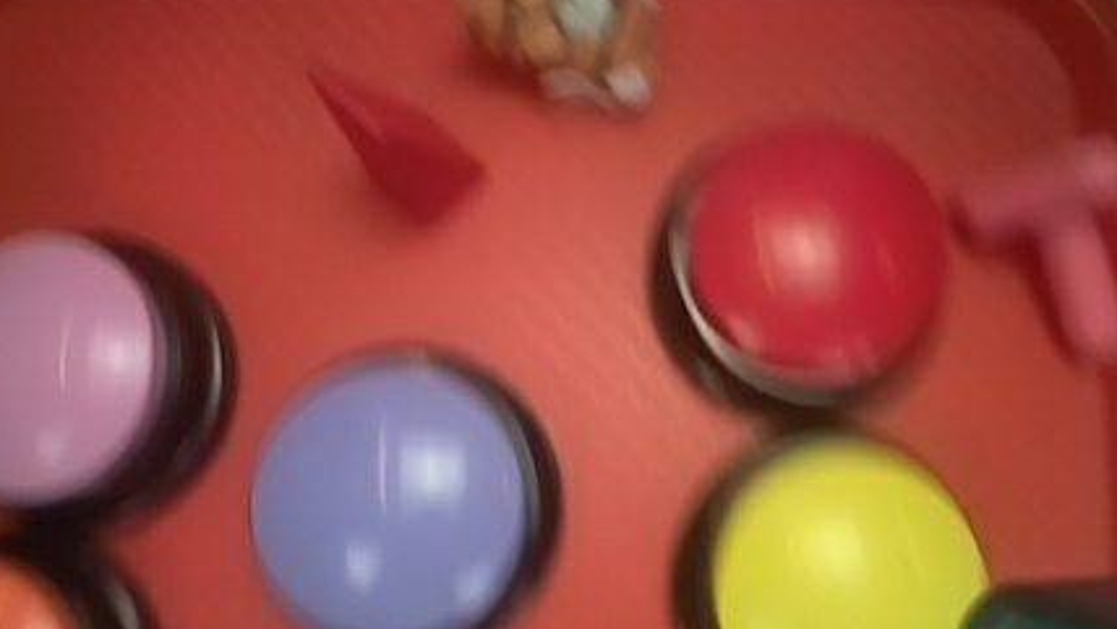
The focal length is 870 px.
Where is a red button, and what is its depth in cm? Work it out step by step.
Position in the image: (815, 249)
Edges: (692, 202), (937, 300)
Size in pixels = √((937 - 692)² + (300 - 202)²) = 264 px
Physical size ≈ 7.3 cm
Depth = focal length · physical size / size in pixels = 870 · 7.3 / 264 = 24.1 cm
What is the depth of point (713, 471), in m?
0.250
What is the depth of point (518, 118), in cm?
26.6
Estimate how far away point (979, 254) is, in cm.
26.4
